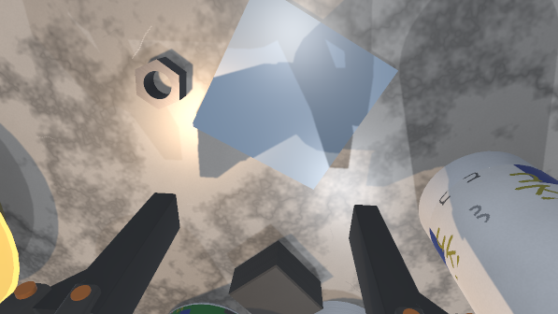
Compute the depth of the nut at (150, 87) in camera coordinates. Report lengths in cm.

13.9 cm.

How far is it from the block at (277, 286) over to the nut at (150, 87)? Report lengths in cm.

11.9 cm.

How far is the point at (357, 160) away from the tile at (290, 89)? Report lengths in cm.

5.0 cm.

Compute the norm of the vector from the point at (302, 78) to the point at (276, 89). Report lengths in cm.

1.3 cm.

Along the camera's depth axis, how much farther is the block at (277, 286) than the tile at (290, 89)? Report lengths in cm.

2.6 cm.

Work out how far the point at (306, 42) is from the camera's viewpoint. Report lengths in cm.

12.9 cm.

